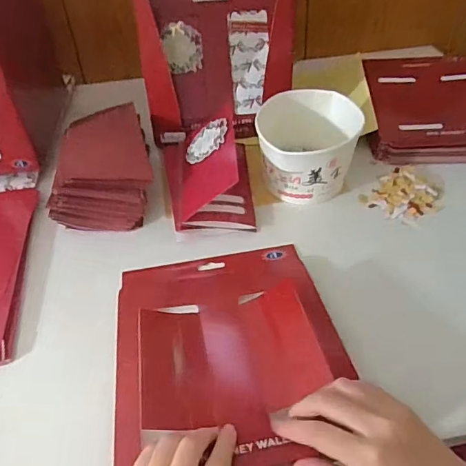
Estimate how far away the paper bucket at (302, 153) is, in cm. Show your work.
Edges: (307, 89), (307, 204)
True span ≈ 14.4 cm
Apparent span = 204 - 89 = 115 px
Focal length ≈ 470 px
Distance from the camera = focal length × true span / apparent span = 470 × 14.4 / 115 = 58.9 cm
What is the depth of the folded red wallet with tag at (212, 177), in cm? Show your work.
Edges: (224, 105), (243, 231)
True span ≈ 16.0 cm
Apparent span = √((243 - 224)² + (231 - 105)²) = 127 px
Distance from the camera = focal length × true span / apparent span = 470 × 16.0 / 127 = 59.2 cm
